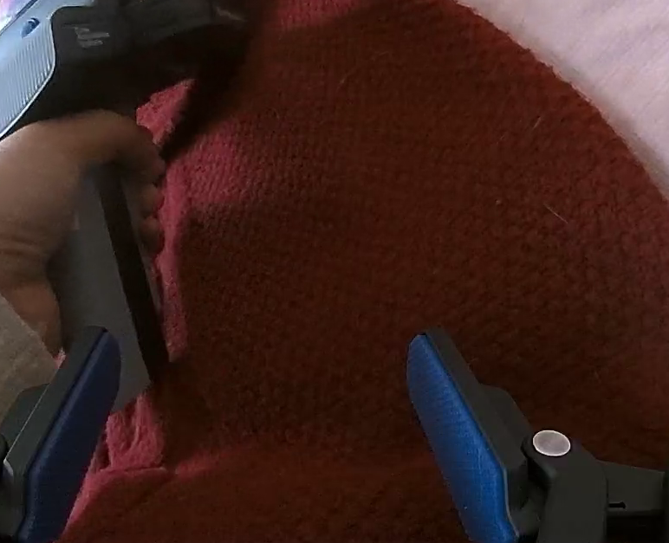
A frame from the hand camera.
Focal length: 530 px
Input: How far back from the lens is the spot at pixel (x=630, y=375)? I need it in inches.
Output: 5 inches.
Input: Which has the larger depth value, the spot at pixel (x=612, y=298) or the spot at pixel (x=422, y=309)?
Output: The spot at pixel (x=422, y=309).
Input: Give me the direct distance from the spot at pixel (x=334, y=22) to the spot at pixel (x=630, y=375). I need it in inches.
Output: 7 inches.
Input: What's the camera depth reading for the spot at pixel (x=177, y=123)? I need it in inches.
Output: 11 inches.
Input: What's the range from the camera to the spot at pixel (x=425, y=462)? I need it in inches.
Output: 5 inches.
